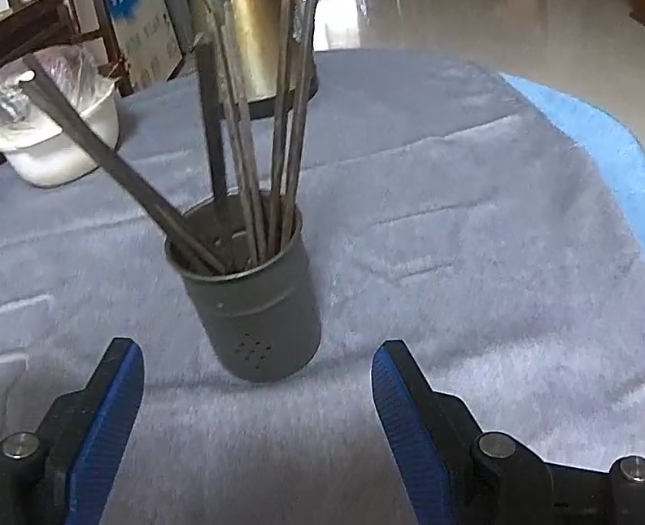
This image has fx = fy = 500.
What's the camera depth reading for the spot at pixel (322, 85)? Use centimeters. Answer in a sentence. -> The camera sees the spot at pixel (322, 85) at a depth of 64cm.
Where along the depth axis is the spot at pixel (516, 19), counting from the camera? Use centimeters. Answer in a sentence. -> The spot at pixel (516, 19) sits 246cm from the camera.
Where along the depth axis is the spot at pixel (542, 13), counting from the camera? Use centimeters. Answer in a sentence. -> The image puts the spot at pixel (542, 13) at a depth of 251cm.
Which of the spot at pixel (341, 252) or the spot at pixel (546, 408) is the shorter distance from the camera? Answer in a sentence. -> Of the spot at pixel (341, 252) and the spot at pixel (546, 408), the camera is closer to the spot at pixel (546, 408).
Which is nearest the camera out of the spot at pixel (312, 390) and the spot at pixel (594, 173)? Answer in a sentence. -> Checking the spot at pixel (312, 390) against the spot at pixel (594, 173), the one with less depth is the spot at pixel (312, 390).
